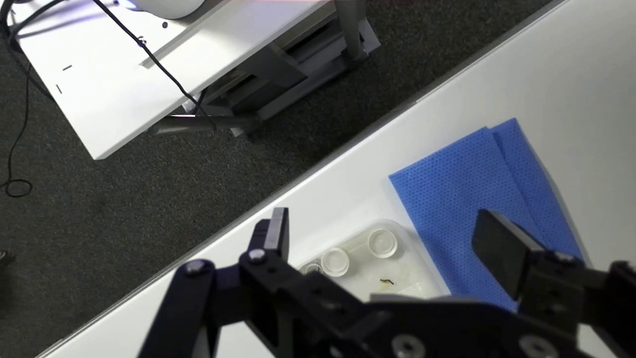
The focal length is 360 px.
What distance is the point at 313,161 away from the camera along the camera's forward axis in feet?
4.55

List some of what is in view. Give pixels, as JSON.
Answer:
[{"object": "clear tub", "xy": [410, 269]}]

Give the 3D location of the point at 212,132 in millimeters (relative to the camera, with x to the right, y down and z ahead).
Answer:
(-418, -192, 1449)

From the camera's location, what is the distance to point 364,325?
80 mm

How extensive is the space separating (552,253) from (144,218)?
168.9cm

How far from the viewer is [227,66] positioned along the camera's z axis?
1.804 feet

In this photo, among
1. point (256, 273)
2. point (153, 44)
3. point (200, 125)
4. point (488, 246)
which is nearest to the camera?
point (256, 273)

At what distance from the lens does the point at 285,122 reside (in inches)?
54.29

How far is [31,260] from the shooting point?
1.73 m

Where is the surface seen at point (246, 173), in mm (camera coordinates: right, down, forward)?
(-285, -30, 1454)

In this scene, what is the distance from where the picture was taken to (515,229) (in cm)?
13.9

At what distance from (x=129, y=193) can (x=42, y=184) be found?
431 millimetres

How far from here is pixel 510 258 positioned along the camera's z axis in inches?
5.38

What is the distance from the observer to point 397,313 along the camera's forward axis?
9.2 centimetres

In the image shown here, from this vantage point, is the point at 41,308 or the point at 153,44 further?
the point at 41,308

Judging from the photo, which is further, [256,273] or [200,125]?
[200,125]

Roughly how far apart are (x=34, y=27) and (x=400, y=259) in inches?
26.01
